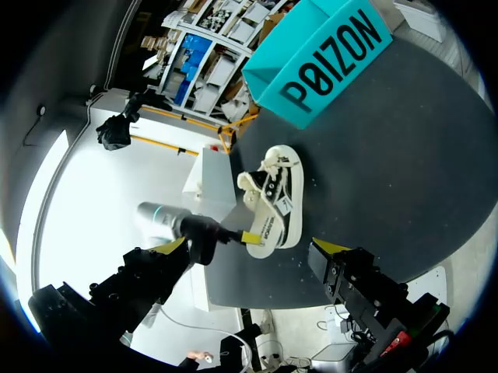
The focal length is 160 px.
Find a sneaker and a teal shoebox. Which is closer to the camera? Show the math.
Sneaker: at (274, 186), depth ≈ 35.0 cm
Teal shoebox: at (303, 54), depth ≈ 23.4 cm
Compare the depths: 23.4 < 35.0
Closer to the camera: teal shoebox
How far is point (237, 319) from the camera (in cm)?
137.9
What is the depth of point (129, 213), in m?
1.432
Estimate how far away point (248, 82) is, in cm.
40.8
